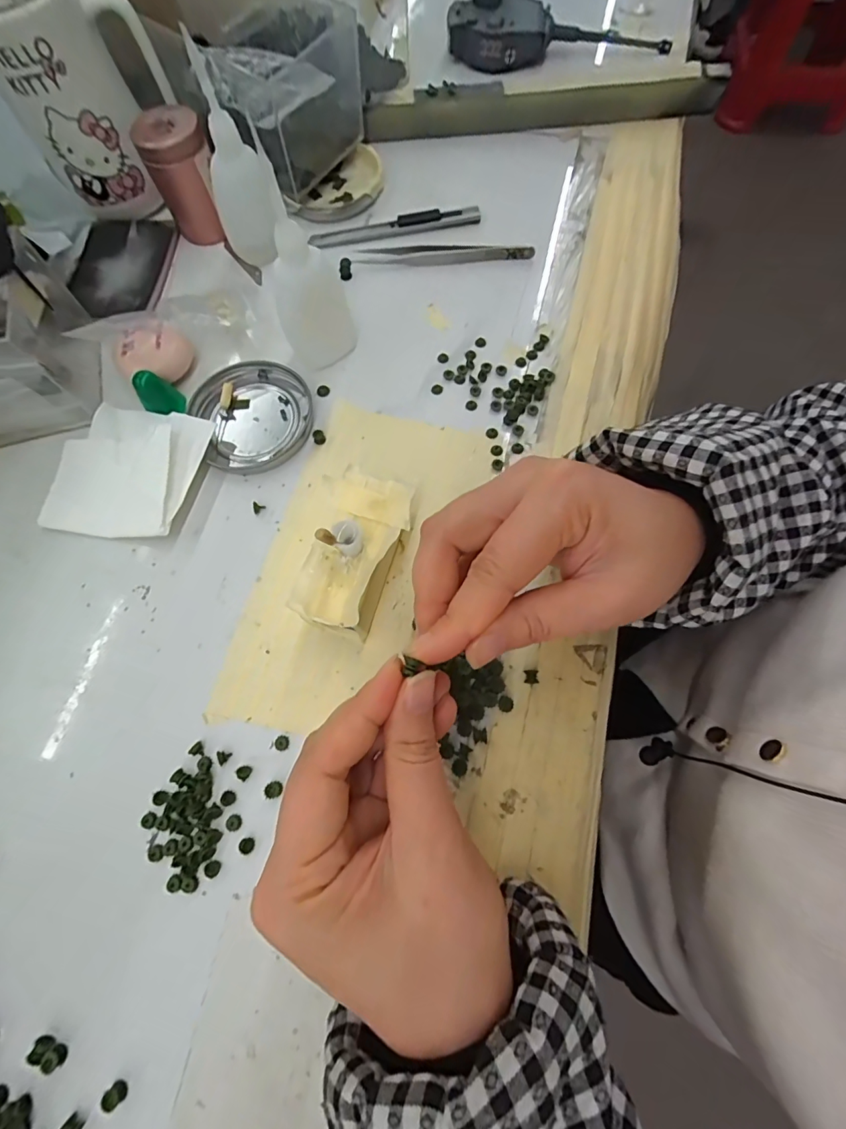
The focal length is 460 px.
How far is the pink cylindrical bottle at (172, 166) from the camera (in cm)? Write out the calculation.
Edges: (155, 107), (212, 246)
Actual size across the line of sight ≈ 10.5 cm
Apparent size = √((212 - 155)² + (246 - 107)²) = 150 px
Depth = focal length · actual size / apparent size = 460 · 10.5 / 150 = 32.2 cm
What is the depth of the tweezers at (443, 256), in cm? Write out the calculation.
Edges: (353, 255), (534, 255)
Actual size across the line of sight ≈ 13.0 cm
Apparent size = 534 - 353 = 181 px
Depth = focal length · actual size / apparent size = 460 · 13.0 / 181 = 33.0 cm
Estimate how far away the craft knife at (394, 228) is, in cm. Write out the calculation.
Edges: (309, 241), (480, 212)
Actual size across the line of sight ≈ 12.9 cm
Apparent size = √((480 - 309)² + (241 - 212)²) = 173 px
Depth = focal length · actual size / apparent size = 460 · 12.9 / 173 = 34.3 cm
